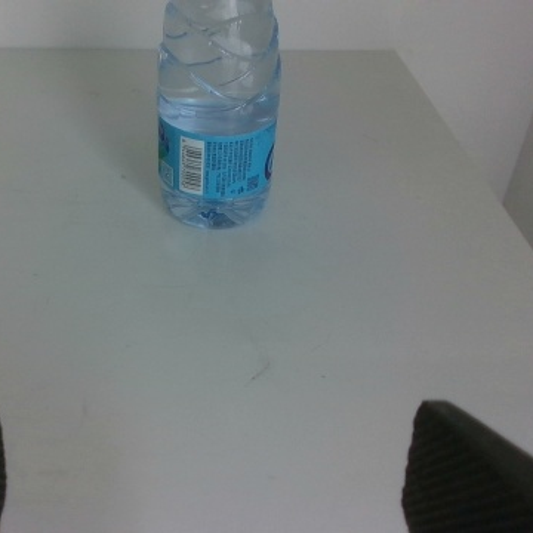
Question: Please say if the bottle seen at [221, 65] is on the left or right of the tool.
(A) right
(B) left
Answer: A

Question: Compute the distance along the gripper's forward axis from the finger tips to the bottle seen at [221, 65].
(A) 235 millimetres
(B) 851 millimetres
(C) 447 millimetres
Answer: A

